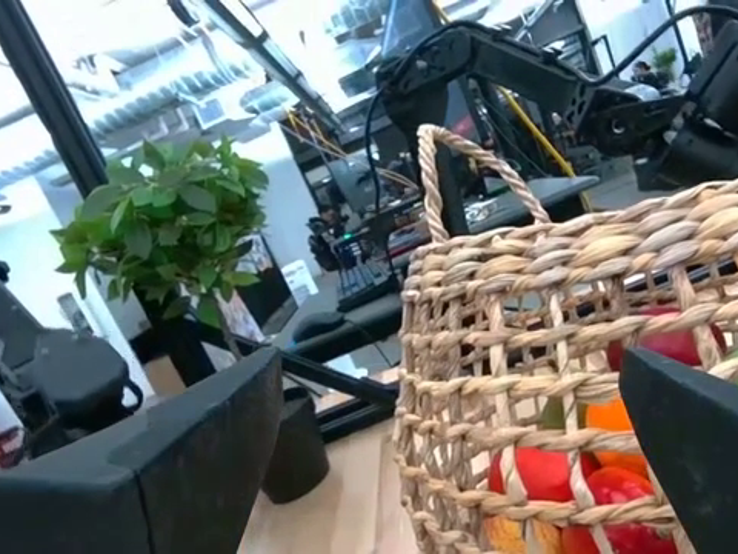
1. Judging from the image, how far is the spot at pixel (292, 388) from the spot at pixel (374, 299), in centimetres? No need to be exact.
around 47 centimetres
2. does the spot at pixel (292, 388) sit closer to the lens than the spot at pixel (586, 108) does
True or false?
false
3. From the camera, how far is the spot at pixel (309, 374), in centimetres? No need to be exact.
around 68 centimetres
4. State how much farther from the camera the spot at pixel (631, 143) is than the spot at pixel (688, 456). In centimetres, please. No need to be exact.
around 35 centimetres
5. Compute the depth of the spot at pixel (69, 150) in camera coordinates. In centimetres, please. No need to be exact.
around 63 centimetres
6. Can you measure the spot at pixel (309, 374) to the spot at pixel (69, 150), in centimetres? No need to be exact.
around 40 centimetres
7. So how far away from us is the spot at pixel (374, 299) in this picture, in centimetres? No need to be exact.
around 112 centimetres
